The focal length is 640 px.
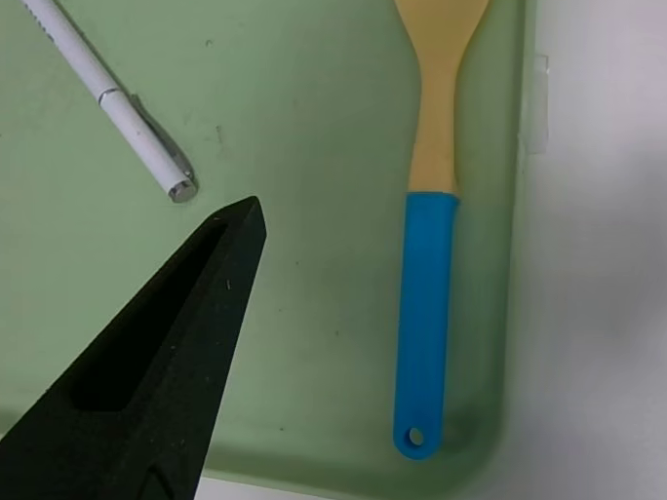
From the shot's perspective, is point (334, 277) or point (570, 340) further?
point (334, 277)

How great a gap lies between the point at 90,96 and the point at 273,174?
81 millimetres

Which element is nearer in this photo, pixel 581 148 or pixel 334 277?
pixel 581 148

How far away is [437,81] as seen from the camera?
7.53 inches

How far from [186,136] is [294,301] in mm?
71

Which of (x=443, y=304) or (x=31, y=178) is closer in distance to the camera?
(x=443, y=304)

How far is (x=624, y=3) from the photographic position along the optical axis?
18.0 cm

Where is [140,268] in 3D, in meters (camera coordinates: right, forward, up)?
(-0.067, 0.242, -0.007)

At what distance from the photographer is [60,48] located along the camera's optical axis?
0.812 ft

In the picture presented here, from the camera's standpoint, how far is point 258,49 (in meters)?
0.225

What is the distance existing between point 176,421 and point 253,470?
0.455 ft

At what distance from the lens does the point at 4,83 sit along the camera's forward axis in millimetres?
269

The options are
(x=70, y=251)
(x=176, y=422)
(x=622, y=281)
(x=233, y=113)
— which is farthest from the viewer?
(x=70, y=251)

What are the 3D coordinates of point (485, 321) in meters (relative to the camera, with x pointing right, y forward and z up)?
(0.047, 0.192, -0.022)

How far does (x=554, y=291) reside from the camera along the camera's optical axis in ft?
0.608

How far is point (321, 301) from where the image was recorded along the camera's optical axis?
0.702 ft

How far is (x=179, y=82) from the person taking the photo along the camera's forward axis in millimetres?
237

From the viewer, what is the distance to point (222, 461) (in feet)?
0.738

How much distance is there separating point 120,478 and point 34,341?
203mm

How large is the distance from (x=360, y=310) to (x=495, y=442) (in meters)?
0.060

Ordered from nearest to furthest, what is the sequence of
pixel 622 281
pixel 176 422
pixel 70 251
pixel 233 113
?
pixel 176 422, pixel 622 281, pixel 233 113, pixel 70 251

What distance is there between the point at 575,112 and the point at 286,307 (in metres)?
0.113

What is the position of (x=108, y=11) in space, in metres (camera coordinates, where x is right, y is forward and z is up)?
(-0.080, 0.250, 0.088)
